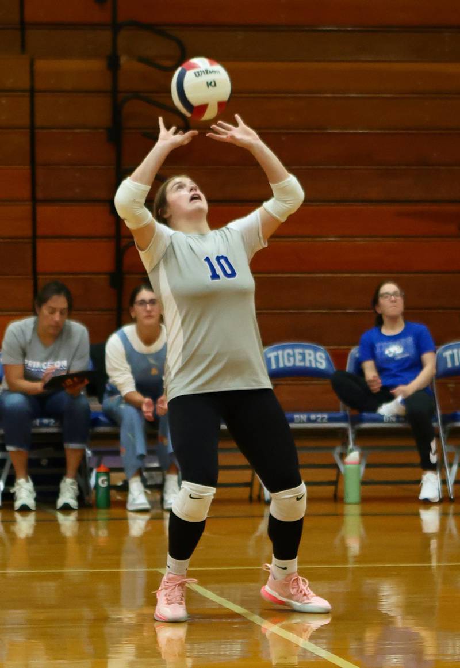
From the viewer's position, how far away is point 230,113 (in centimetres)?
1945

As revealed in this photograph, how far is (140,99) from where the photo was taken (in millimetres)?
18781

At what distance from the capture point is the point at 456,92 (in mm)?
19672

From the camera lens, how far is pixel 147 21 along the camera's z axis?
62.6 ft

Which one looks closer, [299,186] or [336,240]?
[299,186]

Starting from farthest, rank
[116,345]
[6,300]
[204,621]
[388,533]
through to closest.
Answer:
[6,300], [116,345], [388,533], [204,621]

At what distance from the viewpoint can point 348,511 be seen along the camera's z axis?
12.9 meters

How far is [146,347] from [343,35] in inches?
259

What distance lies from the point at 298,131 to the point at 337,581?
454 inches

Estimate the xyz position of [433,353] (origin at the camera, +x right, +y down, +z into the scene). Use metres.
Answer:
(1.45, 0.14, 14.53)

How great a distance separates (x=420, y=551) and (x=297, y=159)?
10118 mm

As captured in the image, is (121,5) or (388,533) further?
(121,5)

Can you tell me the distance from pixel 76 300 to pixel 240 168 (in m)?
2.01

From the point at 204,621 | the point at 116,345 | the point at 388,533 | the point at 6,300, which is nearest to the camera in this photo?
the point at 204,621

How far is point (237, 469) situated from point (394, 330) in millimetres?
1631

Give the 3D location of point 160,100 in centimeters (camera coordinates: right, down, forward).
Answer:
(-65, -219, 1908)

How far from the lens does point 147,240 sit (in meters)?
7.37

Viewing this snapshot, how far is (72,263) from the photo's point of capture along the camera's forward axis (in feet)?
62.6

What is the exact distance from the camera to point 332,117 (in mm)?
19531

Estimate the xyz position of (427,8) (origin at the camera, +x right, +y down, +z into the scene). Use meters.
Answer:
(1.89, -3.12, 19.53)

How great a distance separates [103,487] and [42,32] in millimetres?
6828

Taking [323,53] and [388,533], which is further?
[323,53]

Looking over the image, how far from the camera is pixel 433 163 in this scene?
19.8m
